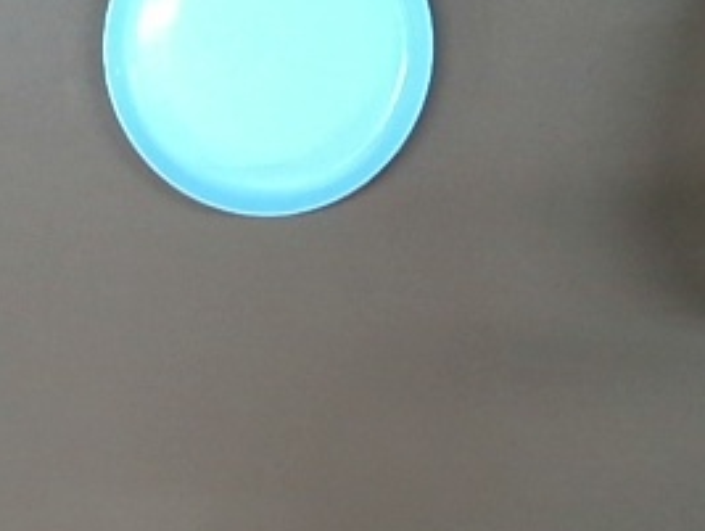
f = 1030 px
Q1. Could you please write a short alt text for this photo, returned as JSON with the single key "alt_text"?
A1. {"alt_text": "A light blue round plate, partly cut off by the top edge, on a plain grey-brown surface."}

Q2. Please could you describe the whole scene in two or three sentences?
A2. A shiny, light blue round plate lies on a plain grey-brown surface, with its upper part cut off by the top of the photo. A blurry dark patch, perhaps a shadow, shows along the right side. The rest of the surface looks empty.

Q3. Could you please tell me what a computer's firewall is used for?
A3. Filtering network traffic to block unwanted connections

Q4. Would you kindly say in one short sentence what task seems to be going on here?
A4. No clear task can be seen, though the camera may be viewing a plate before or after it is handled.

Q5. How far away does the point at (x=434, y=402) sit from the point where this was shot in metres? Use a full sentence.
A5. In this image, the depth of the point at (x=434, y=402) is roughly 0.642 meters.

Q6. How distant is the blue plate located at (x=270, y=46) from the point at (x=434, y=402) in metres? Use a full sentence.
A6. The actual distance between the point at (x=434, y=402) and the blue plate located at (x=270, y=46) is close to 0.238 meters.

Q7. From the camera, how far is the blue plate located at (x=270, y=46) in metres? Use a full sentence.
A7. The photo places the blue plate located at (x=270, y=46) at a depth of 0.588 meters.

